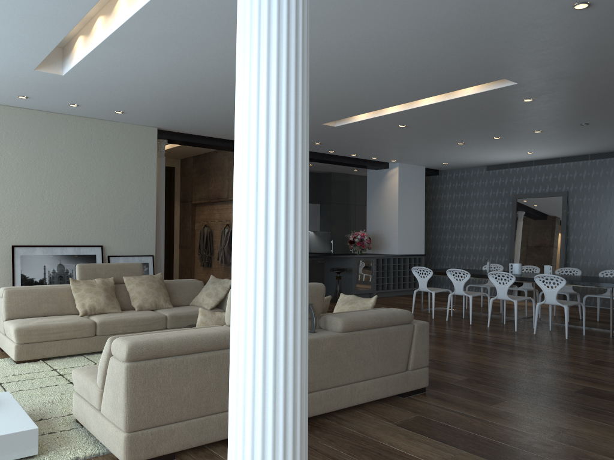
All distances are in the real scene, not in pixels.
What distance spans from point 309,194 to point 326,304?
967 centimetres

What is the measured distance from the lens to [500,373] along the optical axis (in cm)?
509

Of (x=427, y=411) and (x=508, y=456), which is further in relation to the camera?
(x=427, y=411)

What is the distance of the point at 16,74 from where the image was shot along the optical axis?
570 cm

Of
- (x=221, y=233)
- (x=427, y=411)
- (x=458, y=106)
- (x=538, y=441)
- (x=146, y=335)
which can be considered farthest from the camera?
(x=221, y=233)

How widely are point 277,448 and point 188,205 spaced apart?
10640 millimetres

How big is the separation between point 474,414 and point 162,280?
418 centimetres

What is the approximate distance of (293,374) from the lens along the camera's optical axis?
1.13m

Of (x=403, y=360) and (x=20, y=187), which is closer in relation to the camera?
(x=403, y=360)

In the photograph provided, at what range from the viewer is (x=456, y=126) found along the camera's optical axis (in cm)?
807

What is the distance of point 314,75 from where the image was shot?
5.61 meters

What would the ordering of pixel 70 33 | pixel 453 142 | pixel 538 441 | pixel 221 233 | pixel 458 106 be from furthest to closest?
pixel 221 233 > pixel 453 142 > pixel 458 106 > pixel 70 33 > pixel 538 441

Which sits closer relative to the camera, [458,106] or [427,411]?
[427,411]

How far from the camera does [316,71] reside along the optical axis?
548 centimetres

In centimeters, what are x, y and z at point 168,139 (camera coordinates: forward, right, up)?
(881, -230, 150)

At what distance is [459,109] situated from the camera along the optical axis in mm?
6995

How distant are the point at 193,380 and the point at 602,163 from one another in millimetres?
9829

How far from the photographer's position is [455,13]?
4.04 meters

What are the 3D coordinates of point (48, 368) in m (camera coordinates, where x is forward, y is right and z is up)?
(4.99, -2.43, -1.30)

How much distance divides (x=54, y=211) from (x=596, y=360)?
7.04 m

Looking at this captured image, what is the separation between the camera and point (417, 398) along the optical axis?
14.0 feet

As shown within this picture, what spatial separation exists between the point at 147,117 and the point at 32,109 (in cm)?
150

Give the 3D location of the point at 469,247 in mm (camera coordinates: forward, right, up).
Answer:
(12548, 3827, -403)
